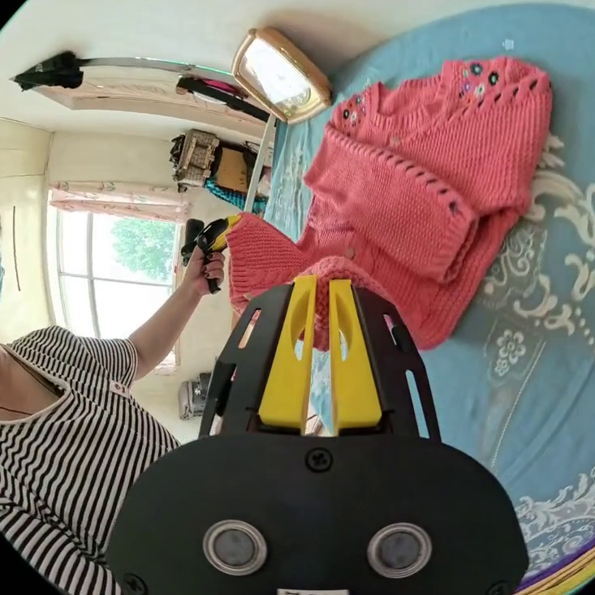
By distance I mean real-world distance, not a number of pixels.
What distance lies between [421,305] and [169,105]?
6.869ft

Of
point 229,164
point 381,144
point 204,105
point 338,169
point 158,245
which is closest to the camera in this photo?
point 381,144

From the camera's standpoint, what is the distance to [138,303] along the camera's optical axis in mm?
3062

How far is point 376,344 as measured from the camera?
0.262 ft

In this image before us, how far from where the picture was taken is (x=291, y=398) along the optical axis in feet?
0.219

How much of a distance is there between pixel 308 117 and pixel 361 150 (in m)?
0.458

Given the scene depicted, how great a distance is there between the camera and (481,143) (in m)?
0.175

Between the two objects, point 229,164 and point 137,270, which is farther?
point 137,270

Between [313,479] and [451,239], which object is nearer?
[313,479]

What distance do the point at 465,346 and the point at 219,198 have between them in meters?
2.919

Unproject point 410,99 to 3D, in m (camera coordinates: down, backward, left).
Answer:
(-0.352, -0.277, -0.192)

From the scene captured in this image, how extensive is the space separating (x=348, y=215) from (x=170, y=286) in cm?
337.1

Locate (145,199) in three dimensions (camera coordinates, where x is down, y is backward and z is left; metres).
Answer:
(-1.125, -2.246, 1.835)

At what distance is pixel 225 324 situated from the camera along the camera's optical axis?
3.466 m

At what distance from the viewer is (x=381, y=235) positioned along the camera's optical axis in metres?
0.323

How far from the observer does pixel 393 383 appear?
2.65 inches

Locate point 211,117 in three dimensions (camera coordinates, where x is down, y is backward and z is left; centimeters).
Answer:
(-138.5, -138.7, 71.4)

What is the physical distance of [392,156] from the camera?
29.5cm

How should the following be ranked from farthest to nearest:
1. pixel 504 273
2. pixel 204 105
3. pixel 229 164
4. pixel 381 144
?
pixel 229 164
pixel 204 105
pixel 381 144
pixel 504 273

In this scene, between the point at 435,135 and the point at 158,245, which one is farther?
the point at 158,245

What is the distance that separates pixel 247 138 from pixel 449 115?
1955 mm

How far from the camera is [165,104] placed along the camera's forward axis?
1.198 m

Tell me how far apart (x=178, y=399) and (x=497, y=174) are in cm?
463.8
